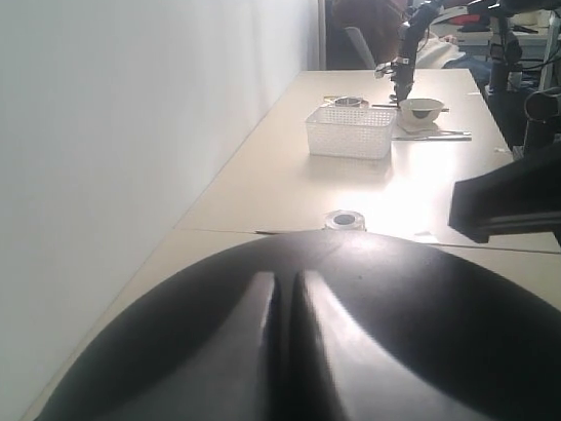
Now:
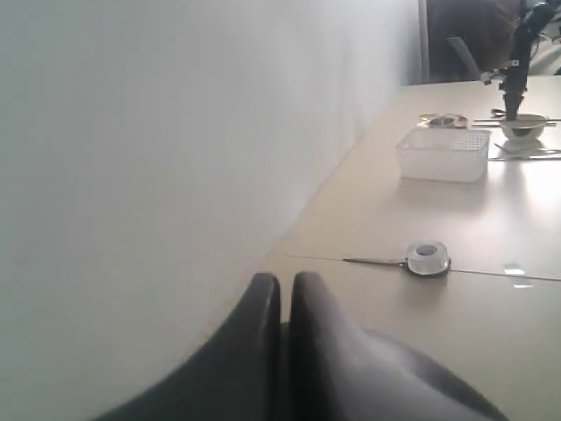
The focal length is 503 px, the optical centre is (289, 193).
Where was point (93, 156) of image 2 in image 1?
out of view
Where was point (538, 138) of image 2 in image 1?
[434, 121]
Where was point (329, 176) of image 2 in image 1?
[235, 150]
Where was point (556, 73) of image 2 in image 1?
[443, 67]
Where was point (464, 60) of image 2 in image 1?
[360, 50]
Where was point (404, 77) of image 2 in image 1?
[305, 63]
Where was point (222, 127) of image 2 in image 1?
[125, 75]
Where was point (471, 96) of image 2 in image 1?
[370, 82]
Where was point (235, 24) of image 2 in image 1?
out of view
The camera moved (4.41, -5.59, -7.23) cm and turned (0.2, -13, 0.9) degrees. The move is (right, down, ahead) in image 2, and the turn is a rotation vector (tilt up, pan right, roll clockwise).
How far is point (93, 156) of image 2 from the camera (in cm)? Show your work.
Match in image 1: out of view, so can't triangulate
Depth by eye ≈ 60.0 cm
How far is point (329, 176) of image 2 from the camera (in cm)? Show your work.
Match in image 1: (235, 150)
Lens distortion: small
Corrected for the turn = (235, 150) rotated by (-0.2, 13, -0.9) degrees = (349, 152)
Shift in y = 152 - 176 = -24 px
Pixels from centre = 152 - 193 = -41 px
Depth = (focal length · move down - pixels from centre · move ahead) / shift = (503 · (-5.59) - (-41) · (-7.23)) / (-24) = (-2811.77 - 296.43) / (-24) = -3108.2 / (-24) = 129.5 cm
